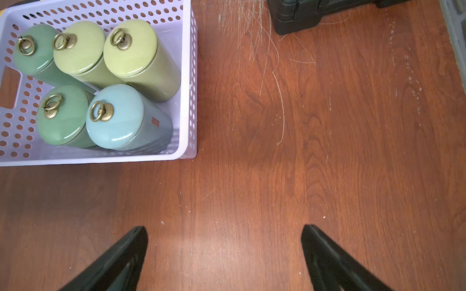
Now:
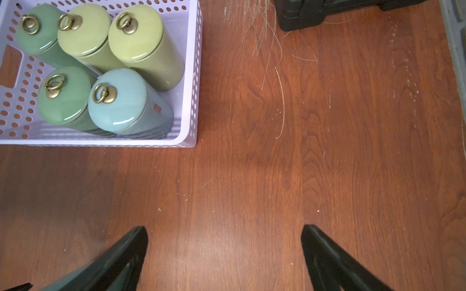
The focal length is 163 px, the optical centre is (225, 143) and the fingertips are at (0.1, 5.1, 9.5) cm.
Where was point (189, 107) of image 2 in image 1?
[187, 118]
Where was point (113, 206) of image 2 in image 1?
[116, 221]
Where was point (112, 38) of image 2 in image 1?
[107, 55]
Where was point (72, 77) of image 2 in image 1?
[69, 96]
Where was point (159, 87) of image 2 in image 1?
[157, 99]
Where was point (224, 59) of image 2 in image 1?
[220, 67]
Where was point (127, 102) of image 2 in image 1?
[124, 118]
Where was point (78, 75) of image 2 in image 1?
[75, 94]
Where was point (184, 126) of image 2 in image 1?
[182, 139]
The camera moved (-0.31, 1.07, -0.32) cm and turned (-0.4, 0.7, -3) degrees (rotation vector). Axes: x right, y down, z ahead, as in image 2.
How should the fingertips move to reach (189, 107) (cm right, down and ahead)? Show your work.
In image 1: (187, 118)
Lens distortion: small, but non-square pixels can throw off triangulation
Estimated depth ≈ 19.0 cm
Right of the camera ≈ -4.2 cm
Down from the camera ≈ -3.9 cm
Offset = (right, down, depth) - fingertips = (-4.2, -3.9, 19.0) - (0.1, 5.1, 9.5) = (-4.3, -9.0, 9.5) cm
Between the fingers? no
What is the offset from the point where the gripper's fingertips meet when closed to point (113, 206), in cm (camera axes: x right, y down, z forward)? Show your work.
In image 1: (116, 221)
Lens distortion: small
With the camera's turn undone = (116, 221) rotated by (0.4, -0.7, 3) degrees = (110, 214)
Parallax in y = 214 - 206 = 8 px, too small to triangulate
Estimated depth ≈ 26.5 cm
Right of the camera ≈ -18.2 cm
Down from the camera ≈ 9.6 cm
Offset = (right, down, depth) - fingertips = (-18.2, 9.6, 26.5) - (0.1, 5.1, 9.5) = (-18.3, 4.5, 17.0) cm
Between the fingers? no
